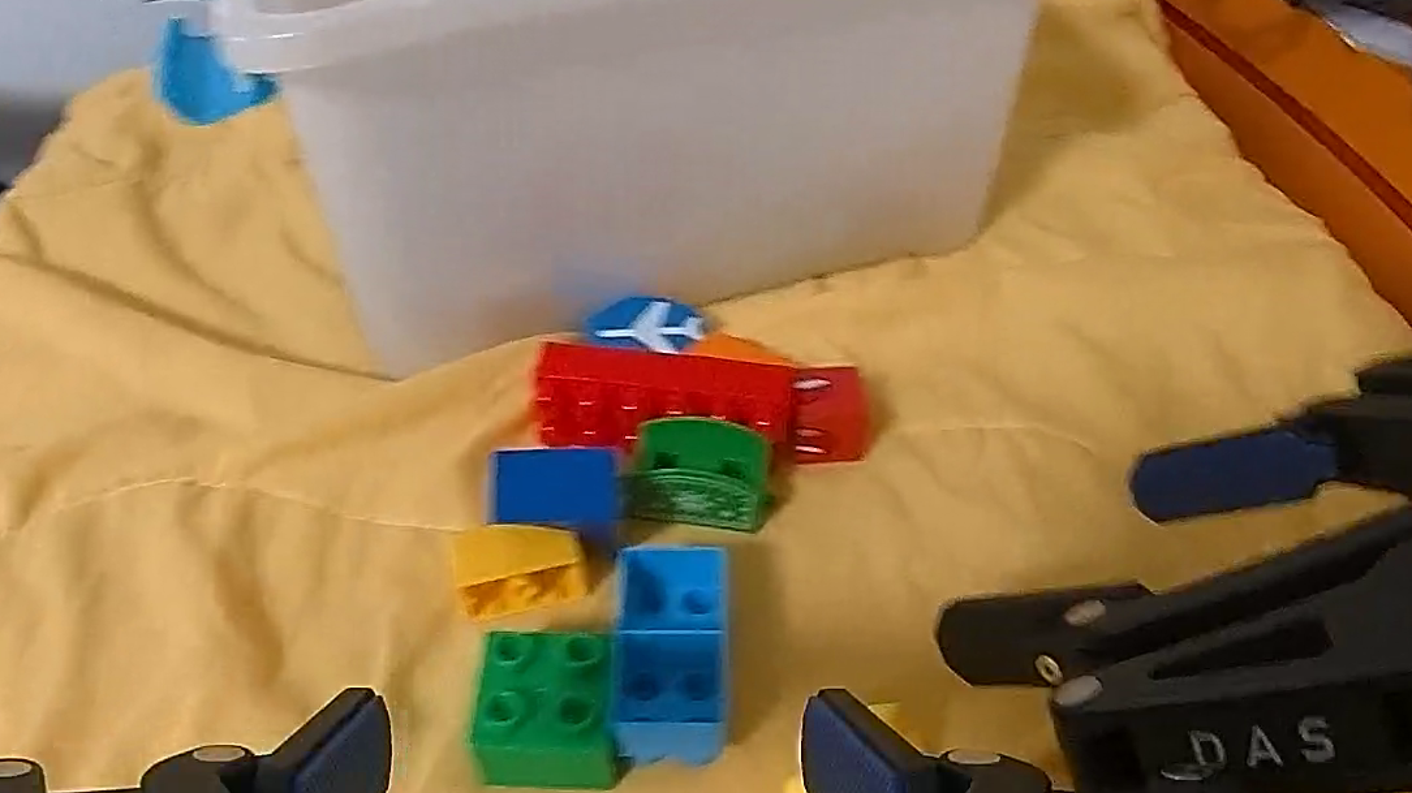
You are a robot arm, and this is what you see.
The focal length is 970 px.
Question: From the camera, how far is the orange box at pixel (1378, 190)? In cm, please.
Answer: 29.0

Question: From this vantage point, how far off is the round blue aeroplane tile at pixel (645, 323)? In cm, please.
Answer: 29.6

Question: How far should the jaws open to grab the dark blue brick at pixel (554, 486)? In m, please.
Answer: 0.019

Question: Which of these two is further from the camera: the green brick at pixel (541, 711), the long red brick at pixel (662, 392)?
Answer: long red brick

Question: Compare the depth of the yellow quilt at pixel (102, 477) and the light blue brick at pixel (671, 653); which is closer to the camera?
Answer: light blue brick

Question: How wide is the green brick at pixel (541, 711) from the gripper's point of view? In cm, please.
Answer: 2.9

